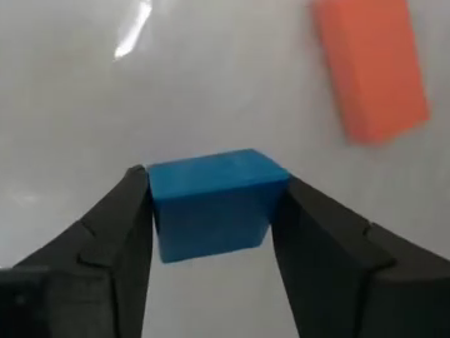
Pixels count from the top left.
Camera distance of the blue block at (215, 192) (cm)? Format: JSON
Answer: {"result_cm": 8.8}
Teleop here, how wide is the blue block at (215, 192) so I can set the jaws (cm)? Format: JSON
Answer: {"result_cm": 2.9}
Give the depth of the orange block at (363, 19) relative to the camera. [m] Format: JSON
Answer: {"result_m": 0.151}
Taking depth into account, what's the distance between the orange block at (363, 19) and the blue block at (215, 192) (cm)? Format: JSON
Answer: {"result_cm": 10.3}
